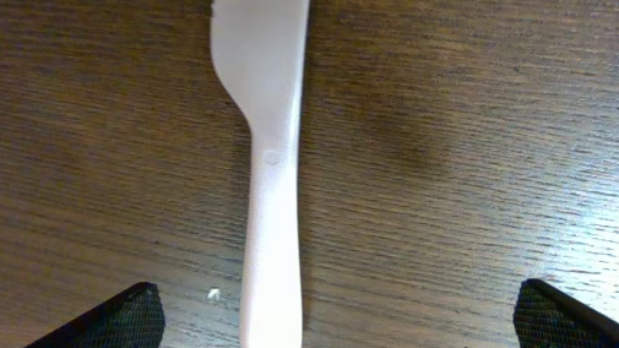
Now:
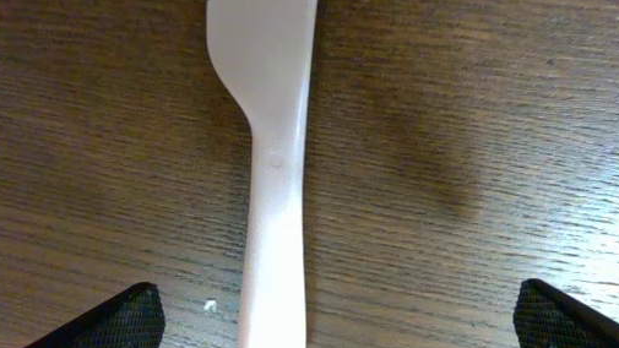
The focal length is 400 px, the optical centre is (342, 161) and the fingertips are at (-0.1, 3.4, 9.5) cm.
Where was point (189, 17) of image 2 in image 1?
[196, 32]
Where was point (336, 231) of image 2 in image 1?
[329, 224]
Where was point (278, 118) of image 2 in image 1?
[275, 121]
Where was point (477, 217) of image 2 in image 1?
[457, 210]
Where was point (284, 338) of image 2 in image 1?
[283, 327]
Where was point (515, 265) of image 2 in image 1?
[493, 254]
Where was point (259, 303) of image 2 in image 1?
[258, 294]
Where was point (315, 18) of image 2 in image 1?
[306, 32]
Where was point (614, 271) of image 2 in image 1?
[585, 260]
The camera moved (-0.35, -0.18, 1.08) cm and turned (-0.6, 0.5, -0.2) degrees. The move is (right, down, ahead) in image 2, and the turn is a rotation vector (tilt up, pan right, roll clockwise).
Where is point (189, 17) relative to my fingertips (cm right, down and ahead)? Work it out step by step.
Match in image 1: (196, 32)
Lens distortion: small
Corrected for the turn = (196, 32) rotated by (0.6, -0.5, 0.2) degrees = (192, 26)
Shift in y = 26 - 17 = 9 px, too small to triangulate
Estimated depth ≈ 8.6 cm
Right of the camera = (x - centre x) × depth / focal length = (189 - 342) × 8.6 / 400 = -3.3 cm
Down from the camera = (y - centre y) × depth / focal length = (17 - 161) × 8.6 / 400 = -3.1 cm
Offset = (right, down, depth) - fingertips = (-3.3, -3.1, 8.6) - (-0.1, 3.4, 9.5) = (-3.2, -6.5, -0.9) cm
Between the fingers? no
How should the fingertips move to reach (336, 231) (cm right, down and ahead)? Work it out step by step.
Match in image 1: (329, 224)
Lens distortion: small
Corrected for the turn = (329, 224) rotated by (0.6, -0.5, 0.2) degrees = (325, 220)
Shift in x = 325 - 336 = -11 px
Pixels from centre = 325 - 342 = -17 px
Depth = (focal length × move right - pixels from centre × move ahead) / shift = (400 × (-0.35) - (-17) × 1.08) / (-11) = (-140 - (-18.36)) / (-11) = -121.64 / (-11) = 11.1 cm
Right of the camera = (x - centre x) × depth / focal length = (336 - 342) × 11.1 / 400 = -0.2 cm
Down from the camera = (y - centre y) × depth / focal length = (231 - 161) × 11.1 / 400 = 1.9 cm
Offset = (right, down, depth) - fingertips = (-0.2, 1.9, 11.1) - (-0.1, 3.4, 9.5) = (-0.1, -1.5, 1.6) cm
Between the fingers? no
